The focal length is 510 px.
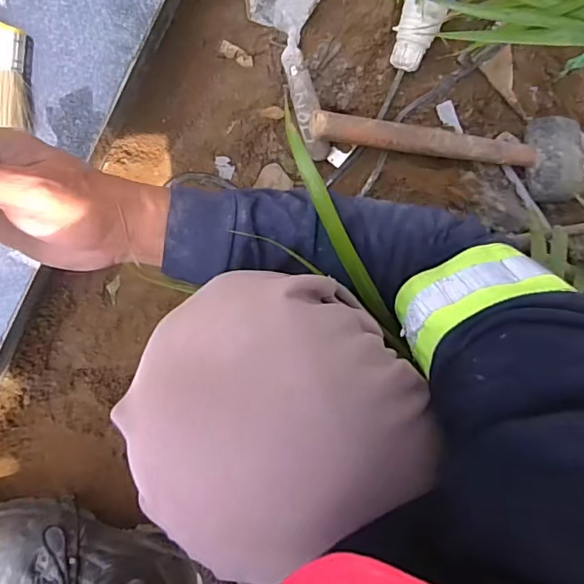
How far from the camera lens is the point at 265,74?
56.4 centimetres

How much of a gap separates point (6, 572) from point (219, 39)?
655mm

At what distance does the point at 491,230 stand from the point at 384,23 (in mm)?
280

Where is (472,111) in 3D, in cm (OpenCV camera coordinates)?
(22.4, -22.9, 63.0)

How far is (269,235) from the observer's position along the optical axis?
31.3 centimetres

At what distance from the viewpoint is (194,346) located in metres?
0.221

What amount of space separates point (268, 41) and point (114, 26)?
184 millimetres

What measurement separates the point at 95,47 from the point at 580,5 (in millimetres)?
420

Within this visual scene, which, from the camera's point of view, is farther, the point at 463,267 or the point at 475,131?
the point at 475,131

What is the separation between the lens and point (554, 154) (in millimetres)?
608

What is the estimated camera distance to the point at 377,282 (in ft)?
1.068

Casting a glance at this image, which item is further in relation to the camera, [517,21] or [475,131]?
[475,131]

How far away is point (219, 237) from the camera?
12.35 inches

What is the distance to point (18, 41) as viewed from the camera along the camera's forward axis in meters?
0.417

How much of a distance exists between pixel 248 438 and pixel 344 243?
14.3 cm

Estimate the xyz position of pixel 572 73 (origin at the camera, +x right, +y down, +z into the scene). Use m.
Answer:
(0.357, -0.283, 0.647)

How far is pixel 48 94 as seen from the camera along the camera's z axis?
17.67 inches

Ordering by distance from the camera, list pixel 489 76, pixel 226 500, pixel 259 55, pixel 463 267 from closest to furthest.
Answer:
1. pixel 226 500
2. pixel 463 267
3. pixel 259 55
4. pixel 489 76

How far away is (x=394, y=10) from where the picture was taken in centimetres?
57.6

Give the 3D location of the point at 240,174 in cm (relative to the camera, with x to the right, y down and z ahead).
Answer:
(-6.3, -14.5, 59.7)

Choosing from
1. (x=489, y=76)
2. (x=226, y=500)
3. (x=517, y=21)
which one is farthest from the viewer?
(x=489, y=76)

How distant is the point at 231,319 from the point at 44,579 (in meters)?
0.564
